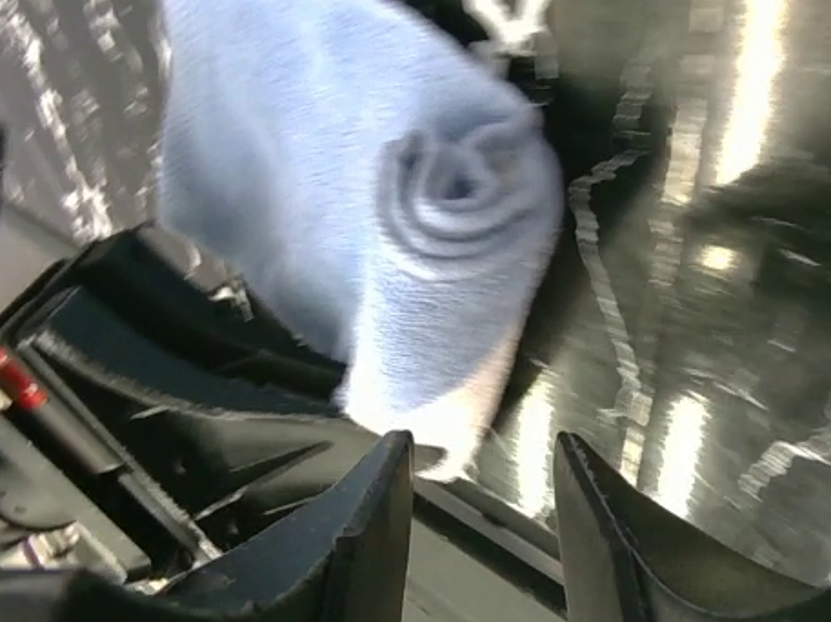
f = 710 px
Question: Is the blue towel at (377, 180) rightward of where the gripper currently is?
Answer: no

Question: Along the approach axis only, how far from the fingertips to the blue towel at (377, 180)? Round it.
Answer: 0.07 metres

